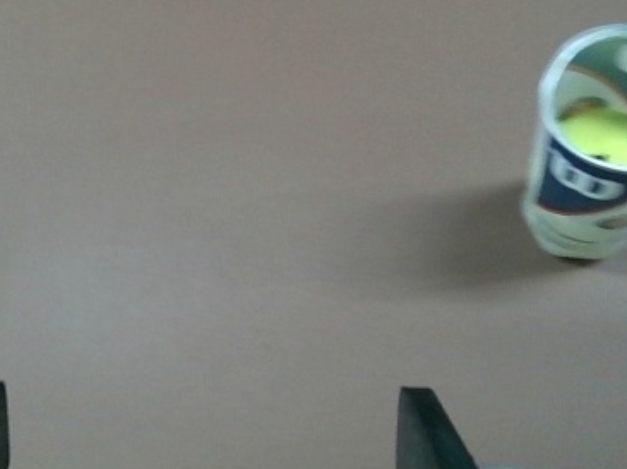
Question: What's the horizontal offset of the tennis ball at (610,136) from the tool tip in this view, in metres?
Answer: right: 0.200 metres

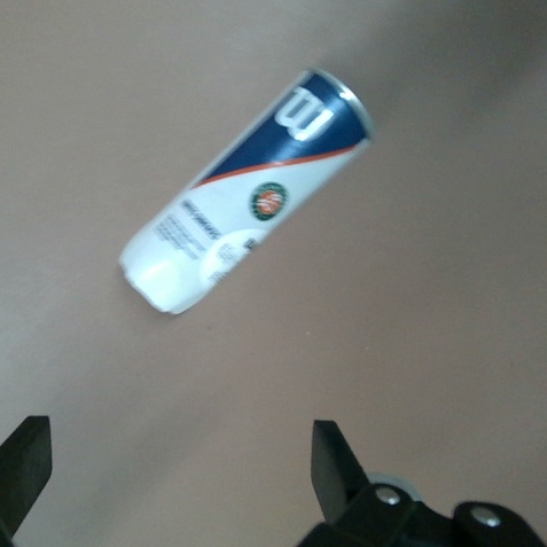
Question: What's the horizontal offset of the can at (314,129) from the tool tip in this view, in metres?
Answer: right: 0.084 metres

